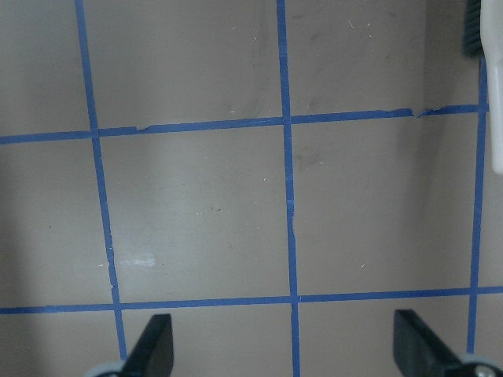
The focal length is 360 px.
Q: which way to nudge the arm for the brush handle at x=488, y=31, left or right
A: Right
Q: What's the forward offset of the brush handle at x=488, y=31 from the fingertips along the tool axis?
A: 9.7 inches
